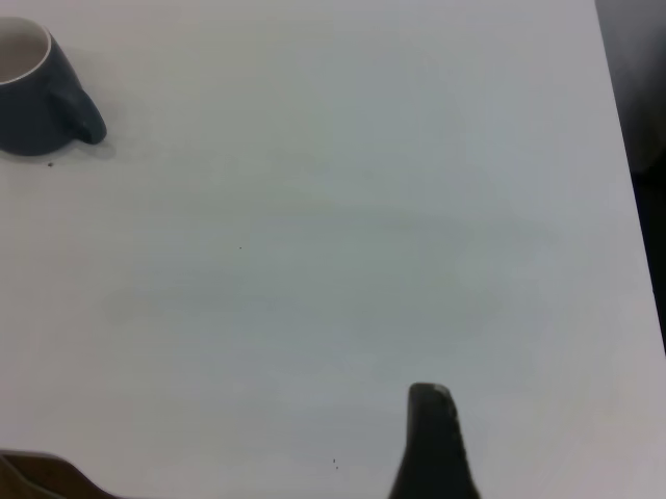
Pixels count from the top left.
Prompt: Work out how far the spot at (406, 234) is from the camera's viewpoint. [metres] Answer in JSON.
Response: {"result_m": 0.530}

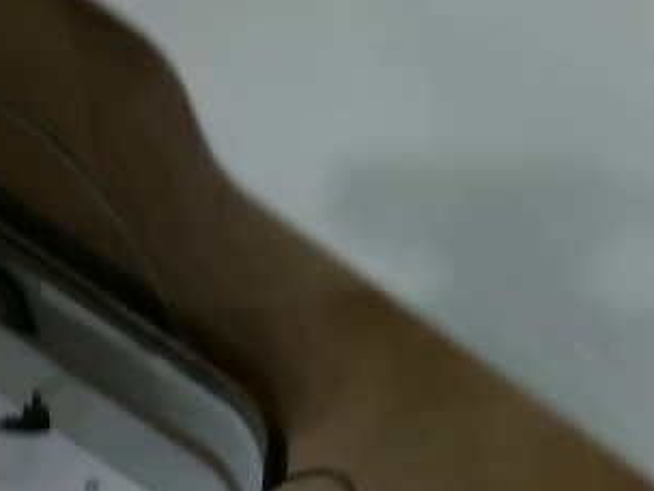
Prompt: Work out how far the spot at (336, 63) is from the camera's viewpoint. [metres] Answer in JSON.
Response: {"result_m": 0.459}

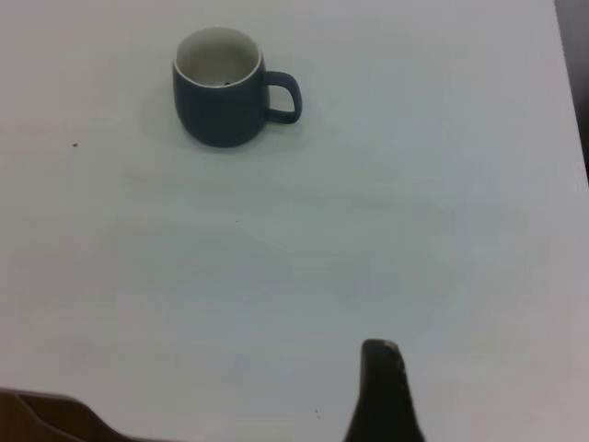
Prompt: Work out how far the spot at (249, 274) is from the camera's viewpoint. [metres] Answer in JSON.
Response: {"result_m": 0.498}

